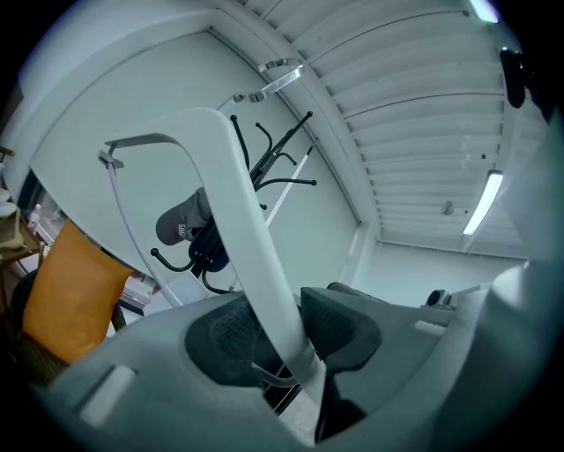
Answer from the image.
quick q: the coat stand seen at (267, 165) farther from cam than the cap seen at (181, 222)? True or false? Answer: True
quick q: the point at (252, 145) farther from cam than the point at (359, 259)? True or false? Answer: False
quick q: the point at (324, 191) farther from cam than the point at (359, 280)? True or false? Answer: False
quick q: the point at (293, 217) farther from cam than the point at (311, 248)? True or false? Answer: False
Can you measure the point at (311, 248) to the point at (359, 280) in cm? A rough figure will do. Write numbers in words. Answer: One hundred forty-four centimetres
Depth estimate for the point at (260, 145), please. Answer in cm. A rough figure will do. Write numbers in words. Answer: Ninety-six centimetres
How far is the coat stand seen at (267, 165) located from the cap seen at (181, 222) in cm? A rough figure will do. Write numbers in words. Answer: Thirty-five centimetres
